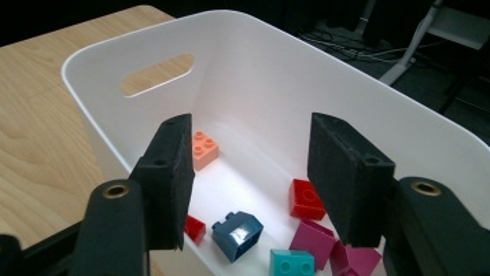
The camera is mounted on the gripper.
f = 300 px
Input: Is the breadth of the dark blue brick near 238,232 smaller than 2 cm?
Output: no
Input: how far away is the teal brick near 293,264 from the camera in this shot
[centimetres] Number only.
Output: 22.9
Input: In terms of depth, which comes first from the camera: the salmon brick near 206,150 or the bin near 143,47?
Output: bin
Input: I want to know how far the magenta brick near 316,242 is from the camera. [centimetres] Number only.
Output: 24.6
